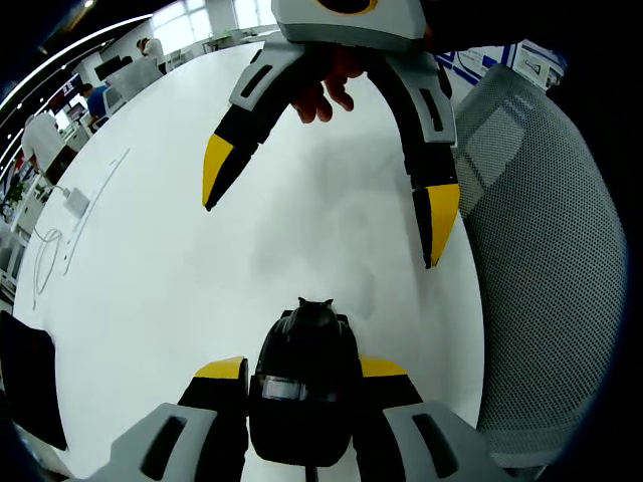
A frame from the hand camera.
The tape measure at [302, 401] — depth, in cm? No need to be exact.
~6 cm.

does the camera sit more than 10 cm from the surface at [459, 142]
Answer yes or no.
Yes.

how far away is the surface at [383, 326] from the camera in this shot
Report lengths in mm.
~154 mm.

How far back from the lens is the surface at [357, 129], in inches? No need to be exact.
~11 in.

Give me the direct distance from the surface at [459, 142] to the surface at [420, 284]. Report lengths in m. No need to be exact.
~0.24 m.

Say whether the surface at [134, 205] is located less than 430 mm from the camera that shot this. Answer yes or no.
Yes.

